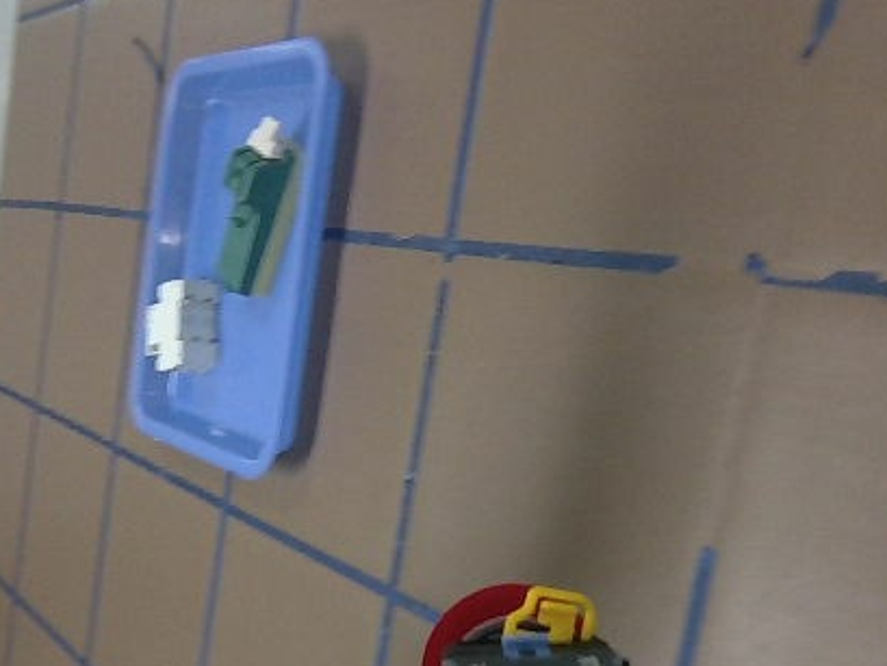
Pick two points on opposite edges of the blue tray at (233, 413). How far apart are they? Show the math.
Physical size ≈ 35.4 cm
Opposite edges: (205, 459), (260, 46)
Apparent size = √((260 - 205)² + (459 - 46)²) = 417 px
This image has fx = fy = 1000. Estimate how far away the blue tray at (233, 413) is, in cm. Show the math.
Distance = focal length · physical size / apparent size = 1000 · 35.4 / 417 = 84.9 cm
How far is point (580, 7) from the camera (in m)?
0.592
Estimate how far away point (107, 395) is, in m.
1.140
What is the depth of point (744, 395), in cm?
50.1
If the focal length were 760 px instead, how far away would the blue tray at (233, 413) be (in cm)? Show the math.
Distance = focal length · physical size / apparent size = 760 · 35.4 / 417 = 64.5 cm
